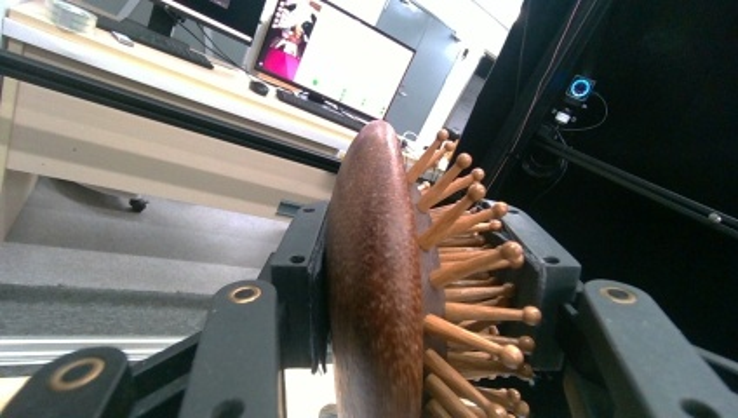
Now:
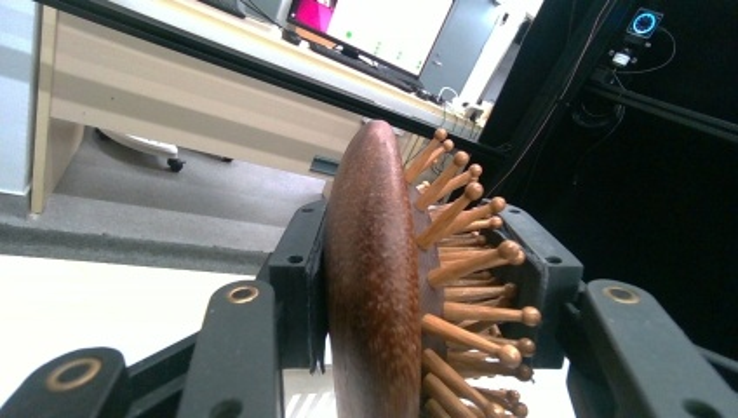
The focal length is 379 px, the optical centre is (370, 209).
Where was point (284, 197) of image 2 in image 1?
[250, 235]
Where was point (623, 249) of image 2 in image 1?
hidden
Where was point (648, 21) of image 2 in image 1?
[583, 86]
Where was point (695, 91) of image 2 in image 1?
[624, 150]
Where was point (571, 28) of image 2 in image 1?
[518, 90]
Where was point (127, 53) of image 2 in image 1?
[93, 106]
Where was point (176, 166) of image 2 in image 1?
[139, 206]
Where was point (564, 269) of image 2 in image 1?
on the gripper
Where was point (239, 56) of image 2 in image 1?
[207, 120]
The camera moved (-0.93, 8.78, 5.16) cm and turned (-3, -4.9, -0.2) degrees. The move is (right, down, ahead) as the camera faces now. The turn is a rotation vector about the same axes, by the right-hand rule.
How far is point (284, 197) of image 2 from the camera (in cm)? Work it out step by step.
Match in image 1: (250, 235)
Lens distortion: small
With the camera's turn undone = (250, 235) rotated by (3, 4.9, 0.2) degrees = (285, 214)
Parallax in y = 214 - 197 = 17 px
Pixels from centre = 214 - 209 = 5 px
Depth = (focal length * move down - pixels from centre * move ahead) / parallax = (379 * 8.78 - 5 * 5.16) / 17 = (3327.62 - 25.8) / 17 = 3301.82 / 17 = 194.2 cm
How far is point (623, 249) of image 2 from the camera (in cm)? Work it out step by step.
Match in image 1: hidden, so can't triangulate
Estimated depth: about 117.6 cm
